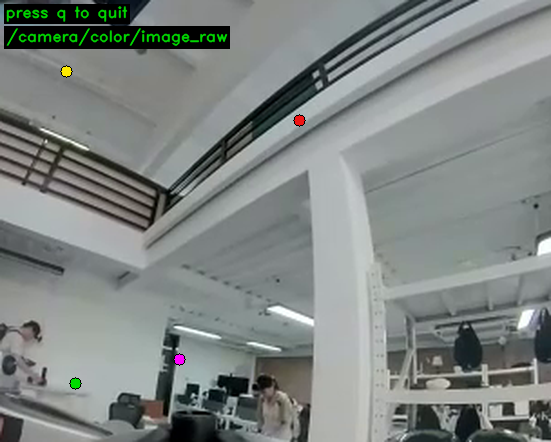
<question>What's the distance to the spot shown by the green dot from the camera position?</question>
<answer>The depth of the spot shown by the green dot is 8.8 ft.</answer>
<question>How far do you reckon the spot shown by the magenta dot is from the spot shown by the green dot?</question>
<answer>Between the spot shown by the magenta dot and the spot shown by the green dot, the distance is 6.7 ft.</answer>
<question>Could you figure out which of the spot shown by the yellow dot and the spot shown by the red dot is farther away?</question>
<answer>Of the pair the spot shown by the yellow dot and the spot shown by the red dot, the one farther out is the spot shown by the yellow dot.</answer>
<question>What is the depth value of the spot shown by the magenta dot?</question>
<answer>The z-distance from the camera to the spot shown by the magenta dot is 14.4 ft.</answer>
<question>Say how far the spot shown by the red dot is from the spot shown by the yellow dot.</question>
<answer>The distance from the spot shown by the red dot to the spot shown by the yellow dot is 16.3 ft.</answer>
